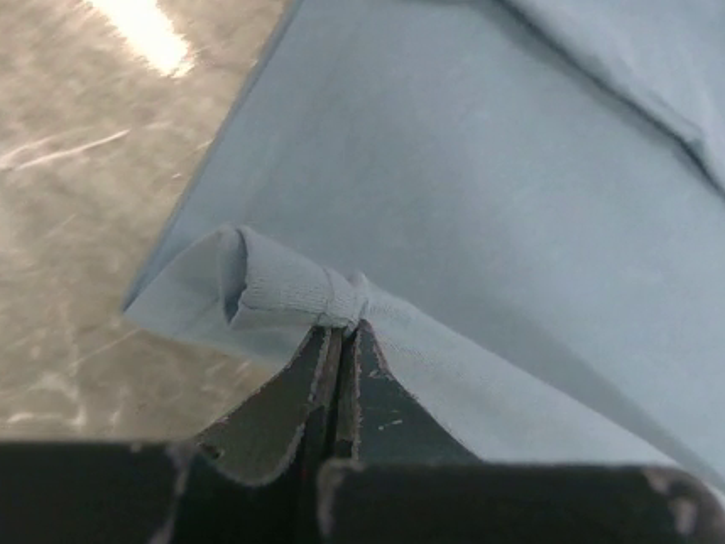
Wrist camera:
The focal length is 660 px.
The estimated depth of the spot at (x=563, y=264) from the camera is 30.5 centimeters.
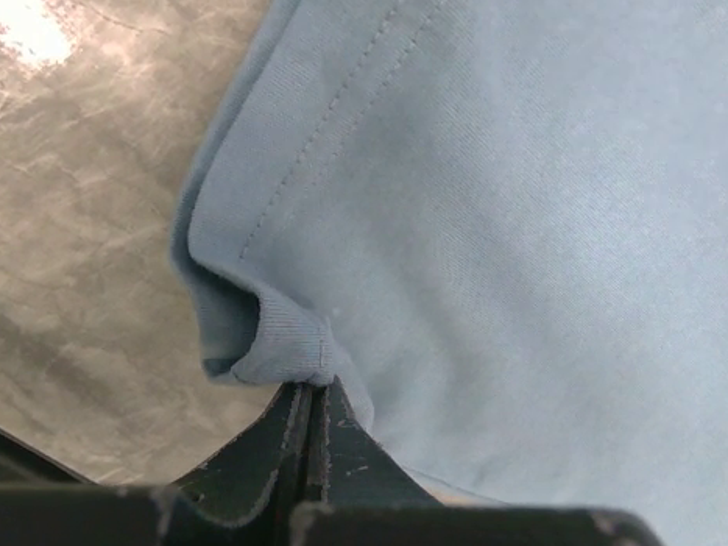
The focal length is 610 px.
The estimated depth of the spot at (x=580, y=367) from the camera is 19.0 centimeters.
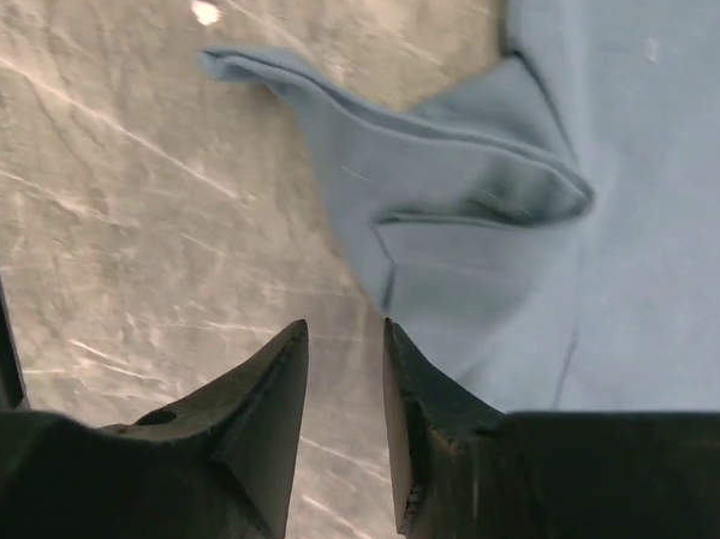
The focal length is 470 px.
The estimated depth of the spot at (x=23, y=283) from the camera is 18.1 centimeters.
